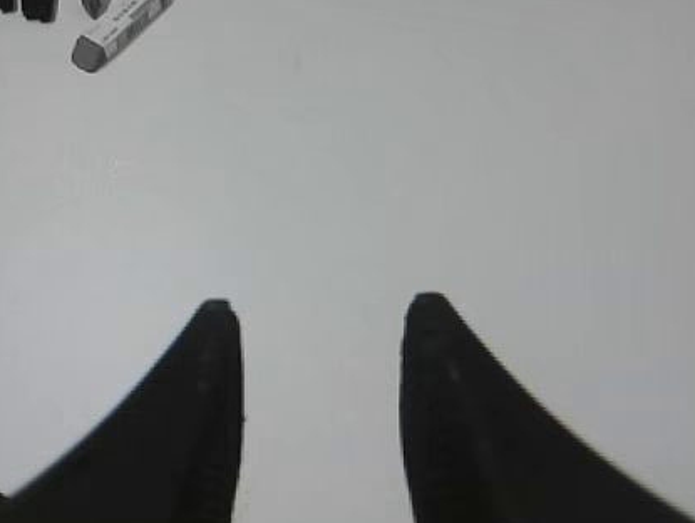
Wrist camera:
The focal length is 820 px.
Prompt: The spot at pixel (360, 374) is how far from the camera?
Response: 34.0cm

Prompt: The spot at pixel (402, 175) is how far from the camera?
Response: 38.5cm

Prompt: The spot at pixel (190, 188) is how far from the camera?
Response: 37.5cm

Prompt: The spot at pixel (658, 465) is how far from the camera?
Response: 33.2cm

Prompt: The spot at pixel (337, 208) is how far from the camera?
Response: 37.4cm

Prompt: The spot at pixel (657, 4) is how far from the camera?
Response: 44.4cm

